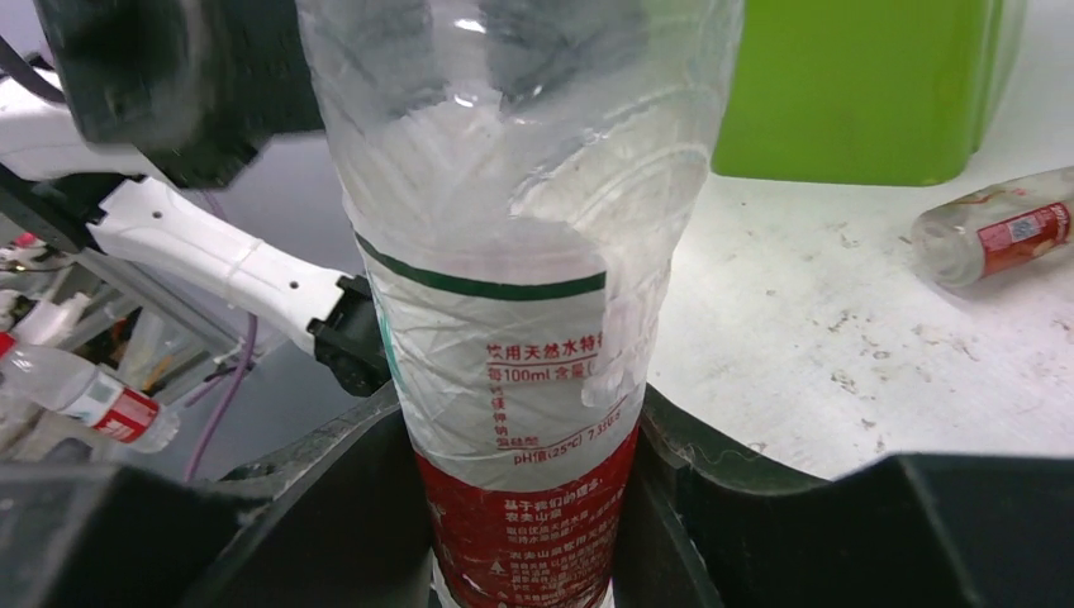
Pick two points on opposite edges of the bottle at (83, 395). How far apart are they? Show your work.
Real size ≈ 6.5 cm
Opposite edges: (75, 418), (95, 366)
Size in the image = sqrt((95 - 75)^2 + (418 - 366)^2) = 56 px
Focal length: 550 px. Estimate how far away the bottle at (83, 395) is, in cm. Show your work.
Depth = focal length * real size / size in the image = 550 * 6.5 / 56 = 63.8 cm
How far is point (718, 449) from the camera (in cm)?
8.6
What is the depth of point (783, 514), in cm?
4.3
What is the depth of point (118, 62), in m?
0.13
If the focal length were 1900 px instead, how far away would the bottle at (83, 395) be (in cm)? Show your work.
Depth = focal length * real size / size in the image = 1900 * 6.5 / 56 = 220.5 cm
